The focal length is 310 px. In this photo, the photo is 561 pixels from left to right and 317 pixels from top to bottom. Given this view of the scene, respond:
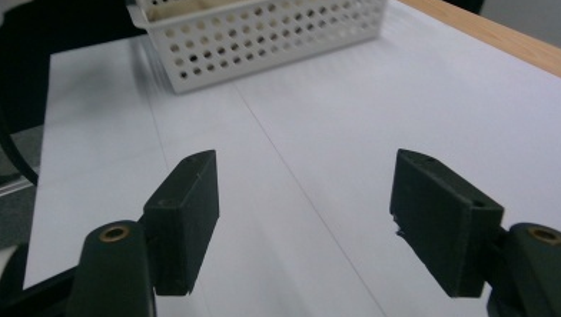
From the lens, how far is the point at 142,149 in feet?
0.940

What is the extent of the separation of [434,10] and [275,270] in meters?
0.494

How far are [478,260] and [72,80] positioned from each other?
1.450 feet

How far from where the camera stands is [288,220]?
0.228m

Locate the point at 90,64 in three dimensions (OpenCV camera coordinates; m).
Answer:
(-0.246, -0.122, 0.397)

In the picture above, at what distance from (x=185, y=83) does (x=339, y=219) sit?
0.219 meters

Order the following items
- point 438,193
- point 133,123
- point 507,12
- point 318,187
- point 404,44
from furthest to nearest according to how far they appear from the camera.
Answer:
1. point 507,12
2. point 404,44
3. point 133,123
4. point 318,187
5. point 438,193

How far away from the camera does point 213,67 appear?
33.6 cm

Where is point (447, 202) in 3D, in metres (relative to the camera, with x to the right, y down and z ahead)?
(0.040, 0.010, 0.075)

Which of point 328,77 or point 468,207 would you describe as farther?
point 328,77

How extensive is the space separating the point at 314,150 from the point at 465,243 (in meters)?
0.205

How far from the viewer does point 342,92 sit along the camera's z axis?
0.327 m

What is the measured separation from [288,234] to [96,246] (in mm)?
167

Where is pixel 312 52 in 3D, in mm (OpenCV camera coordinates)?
(39, -128, 371)

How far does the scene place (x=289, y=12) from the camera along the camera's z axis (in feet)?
1.060

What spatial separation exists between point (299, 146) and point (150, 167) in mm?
132

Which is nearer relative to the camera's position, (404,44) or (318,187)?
(318,187)

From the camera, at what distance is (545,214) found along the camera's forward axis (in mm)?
218

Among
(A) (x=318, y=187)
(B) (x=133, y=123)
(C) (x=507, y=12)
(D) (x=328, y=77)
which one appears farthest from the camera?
(C) (x=507, y=12)

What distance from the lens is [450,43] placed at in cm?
38.3

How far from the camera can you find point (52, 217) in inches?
9.47

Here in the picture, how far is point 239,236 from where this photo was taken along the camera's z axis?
22.1 cm

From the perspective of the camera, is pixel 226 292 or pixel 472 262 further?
pixel 226 292
